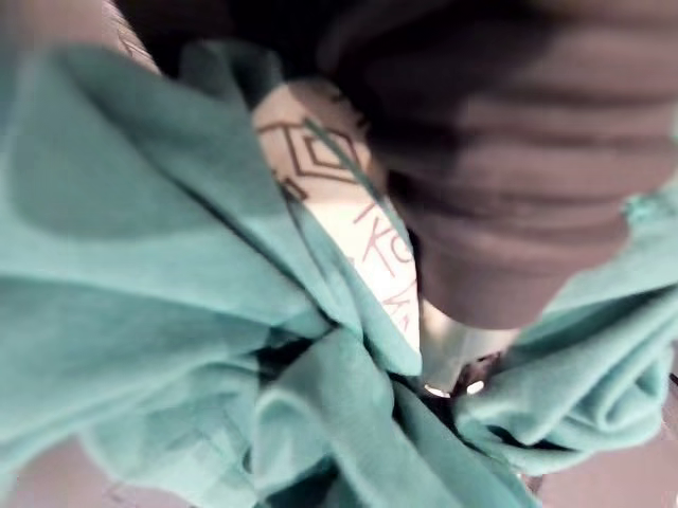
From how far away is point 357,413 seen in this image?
0.202 feet

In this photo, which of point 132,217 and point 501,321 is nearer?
point 132,217

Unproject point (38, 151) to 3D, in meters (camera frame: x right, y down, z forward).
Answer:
(-0.043, -0.015, 0.044)

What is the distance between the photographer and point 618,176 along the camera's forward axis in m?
0.055

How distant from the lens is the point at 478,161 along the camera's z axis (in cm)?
5.3

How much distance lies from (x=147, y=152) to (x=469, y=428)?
0.099 meters

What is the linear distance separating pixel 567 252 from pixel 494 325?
2.2 centimetres

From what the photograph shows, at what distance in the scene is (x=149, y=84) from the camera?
5.2cm

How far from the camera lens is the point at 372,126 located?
0.063m

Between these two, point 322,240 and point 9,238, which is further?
point 322,240

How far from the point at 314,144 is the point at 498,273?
0.150 ft

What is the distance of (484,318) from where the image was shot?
0.241 feet

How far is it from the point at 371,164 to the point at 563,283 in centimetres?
5.0

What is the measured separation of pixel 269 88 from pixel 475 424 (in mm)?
97

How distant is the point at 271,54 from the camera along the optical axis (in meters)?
0.059

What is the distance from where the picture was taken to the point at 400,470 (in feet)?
0.215

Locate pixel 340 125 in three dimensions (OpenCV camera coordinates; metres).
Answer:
(-0.001, -0.027, 0.062)

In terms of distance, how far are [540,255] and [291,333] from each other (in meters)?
0.051

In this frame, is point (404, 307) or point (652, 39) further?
point (404, 307)

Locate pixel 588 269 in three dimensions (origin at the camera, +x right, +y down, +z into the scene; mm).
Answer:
(50, 1, 66)

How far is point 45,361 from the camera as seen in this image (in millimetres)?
46
